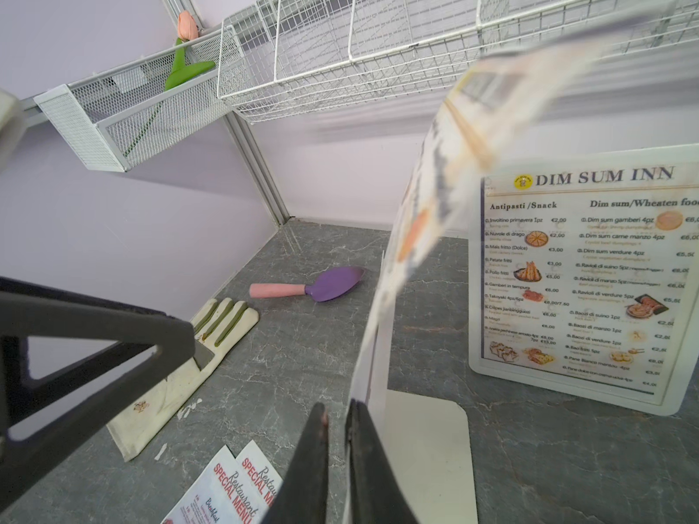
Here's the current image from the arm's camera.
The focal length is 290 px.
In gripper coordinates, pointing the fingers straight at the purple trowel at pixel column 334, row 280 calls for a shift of 0.4 centimetres left and 18.4 centimetres down.
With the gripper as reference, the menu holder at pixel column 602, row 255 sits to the right.
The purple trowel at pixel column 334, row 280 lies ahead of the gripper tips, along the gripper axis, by 38.6 centimetres.
